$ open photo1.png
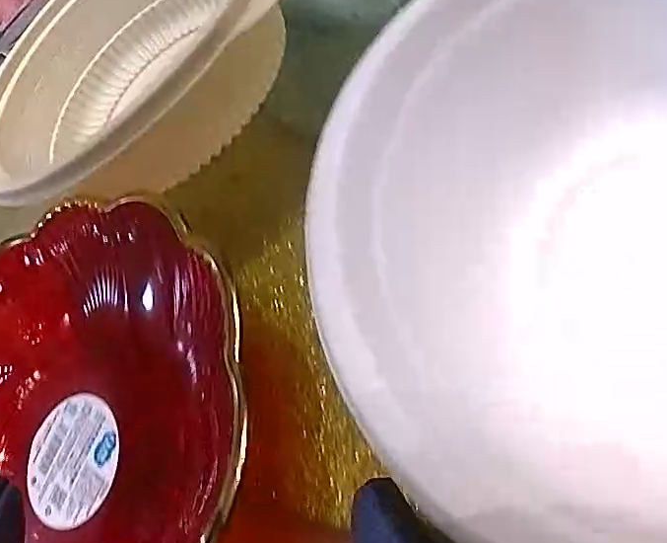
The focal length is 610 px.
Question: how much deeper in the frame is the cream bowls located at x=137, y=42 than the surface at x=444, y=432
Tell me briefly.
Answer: The cream bowls located at x=137, y=42 are farther by 172 millimetres.

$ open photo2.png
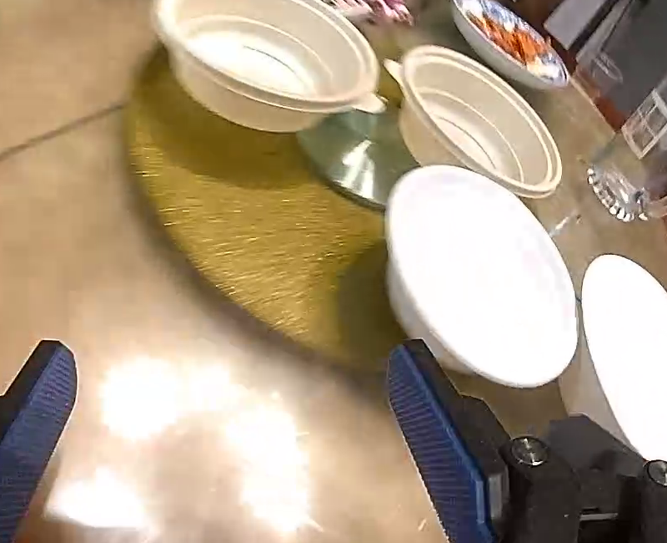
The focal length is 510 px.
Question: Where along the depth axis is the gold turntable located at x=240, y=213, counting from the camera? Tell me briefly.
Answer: Around 278 millimetres.

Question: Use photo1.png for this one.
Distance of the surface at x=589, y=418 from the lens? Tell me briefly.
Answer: 121 millimetres, roughly.

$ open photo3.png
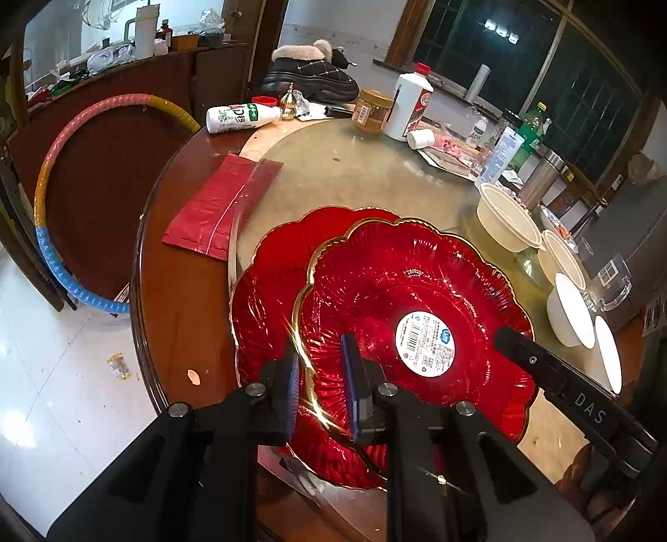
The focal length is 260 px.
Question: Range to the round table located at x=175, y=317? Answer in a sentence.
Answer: The camera is 195 millimetres from the round table located at x=175, y=317.

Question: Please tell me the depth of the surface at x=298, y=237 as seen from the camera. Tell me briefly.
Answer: Its depth is about 157 millimetres.

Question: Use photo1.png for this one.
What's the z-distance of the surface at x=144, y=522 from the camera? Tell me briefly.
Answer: 143 millimetres.

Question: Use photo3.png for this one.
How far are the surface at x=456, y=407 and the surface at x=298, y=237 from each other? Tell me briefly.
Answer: roughly 126 millimetres

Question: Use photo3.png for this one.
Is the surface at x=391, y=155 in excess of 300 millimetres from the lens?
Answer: yep

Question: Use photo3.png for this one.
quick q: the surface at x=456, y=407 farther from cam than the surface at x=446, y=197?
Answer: nope

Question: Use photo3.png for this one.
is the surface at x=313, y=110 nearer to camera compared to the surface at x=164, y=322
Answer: nope

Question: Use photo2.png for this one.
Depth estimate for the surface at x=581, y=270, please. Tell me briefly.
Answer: Roughly 449 millimetres.

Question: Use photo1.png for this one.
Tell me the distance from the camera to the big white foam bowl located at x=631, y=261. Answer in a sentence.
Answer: The big white foam bowl located at x=631, y=261 sits about 133 millimetres away.

